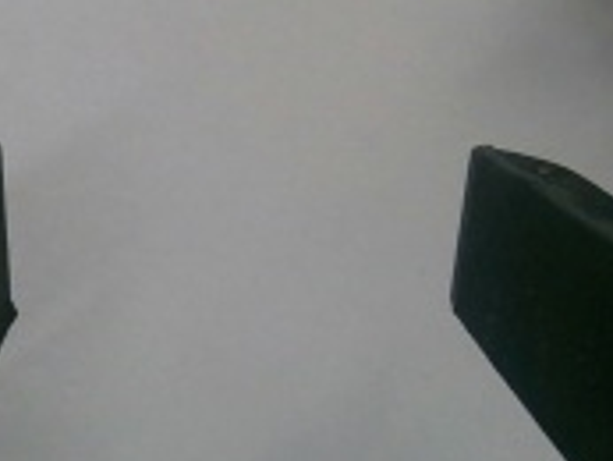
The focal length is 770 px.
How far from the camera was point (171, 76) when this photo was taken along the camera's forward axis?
0.204 metres

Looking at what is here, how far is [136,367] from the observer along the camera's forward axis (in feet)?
0.539

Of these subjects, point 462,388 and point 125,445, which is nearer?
point 125,445

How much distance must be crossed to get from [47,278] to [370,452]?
3.39 inches

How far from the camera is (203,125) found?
20.3cm

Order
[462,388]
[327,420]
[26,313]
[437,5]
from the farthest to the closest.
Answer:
[437,5], [462,388], [327,420], [26,313]

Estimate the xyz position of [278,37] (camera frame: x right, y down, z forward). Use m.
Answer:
(-0.009, -0.059, 0.235)

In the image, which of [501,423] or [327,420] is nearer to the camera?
[327,420]

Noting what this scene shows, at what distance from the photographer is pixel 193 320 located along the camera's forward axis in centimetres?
17.7

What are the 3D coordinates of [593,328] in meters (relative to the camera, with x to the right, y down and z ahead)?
(0.029, 0.010, 0.089)

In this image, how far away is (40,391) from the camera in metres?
0.150

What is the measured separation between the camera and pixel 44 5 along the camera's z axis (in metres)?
0.191

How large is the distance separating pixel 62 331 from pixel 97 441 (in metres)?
0.024

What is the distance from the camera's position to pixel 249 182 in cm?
20.4

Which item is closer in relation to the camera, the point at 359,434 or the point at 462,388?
the point at 359,434

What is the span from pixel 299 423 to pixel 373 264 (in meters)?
0.053

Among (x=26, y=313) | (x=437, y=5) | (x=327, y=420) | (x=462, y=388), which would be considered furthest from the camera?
(x=437, y=5)

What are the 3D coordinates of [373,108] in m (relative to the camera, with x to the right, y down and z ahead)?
(0.020, -0.038, 0.244)

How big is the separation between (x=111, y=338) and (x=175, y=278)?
0.075 ft

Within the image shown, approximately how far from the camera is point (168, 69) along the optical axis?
0.205 m

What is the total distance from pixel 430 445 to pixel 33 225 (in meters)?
0.110

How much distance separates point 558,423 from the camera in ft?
0.311

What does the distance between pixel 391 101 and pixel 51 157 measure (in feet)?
0.384
